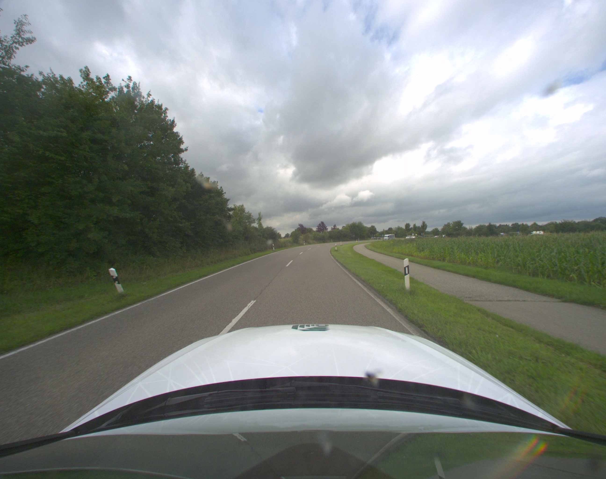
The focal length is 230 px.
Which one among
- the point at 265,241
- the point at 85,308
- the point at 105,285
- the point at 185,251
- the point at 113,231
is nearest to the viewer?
the point at 85,308

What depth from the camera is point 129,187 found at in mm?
10481

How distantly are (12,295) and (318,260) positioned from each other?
15.0 metres

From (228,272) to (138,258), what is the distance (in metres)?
6.06

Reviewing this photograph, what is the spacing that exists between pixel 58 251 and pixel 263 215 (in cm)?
3093

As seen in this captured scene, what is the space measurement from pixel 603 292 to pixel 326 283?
7789 mm

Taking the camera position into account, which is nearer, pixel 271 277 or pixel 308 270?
pixel 271 277

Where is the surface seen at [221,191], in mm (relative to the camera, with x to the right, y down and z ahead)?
(-7617, -4098, 20172)

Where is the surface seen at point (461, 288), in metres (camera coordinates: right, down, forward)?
(5.54, 1.79, 8.14)

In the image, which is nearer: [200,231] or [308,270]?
[308,270]

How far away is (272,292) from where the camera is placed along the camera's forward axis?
22.2 feet

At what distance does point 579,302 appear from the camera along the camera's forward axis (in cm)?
617

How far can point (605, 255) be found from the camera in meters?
7.08

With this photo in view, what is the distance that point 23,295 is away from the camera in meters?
7.43

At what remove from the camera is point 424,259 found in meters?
16.9

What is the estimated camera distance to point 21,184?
890 centimetres

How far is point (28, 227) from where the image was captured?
8.99 m

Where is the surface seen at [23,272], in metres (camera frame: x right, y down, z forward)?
(-11.03, 1.32, 8.80)

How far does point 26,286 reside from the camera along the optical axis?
327 inches

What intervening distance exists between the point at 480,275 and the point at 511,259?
1976 millimetres

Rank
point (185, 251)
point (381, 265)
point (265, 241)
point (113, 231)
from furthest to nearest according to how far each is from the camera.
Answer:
point (265, 241), point (185, 251), point (381, 265), point (113, 231)

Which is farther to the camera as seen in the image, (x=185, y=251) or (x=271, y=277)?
(x=185, y=251)

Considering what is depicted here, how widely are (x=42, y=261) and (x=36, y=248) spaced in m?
1.42
